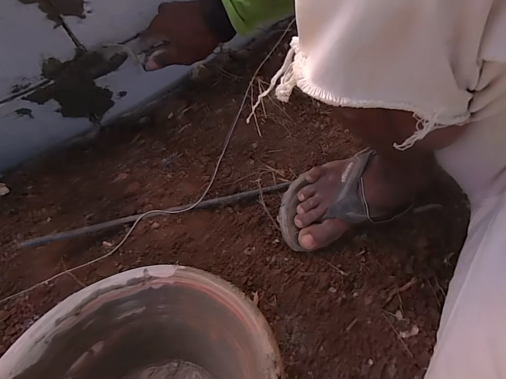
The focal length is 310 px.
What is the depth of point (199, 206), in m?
0.432
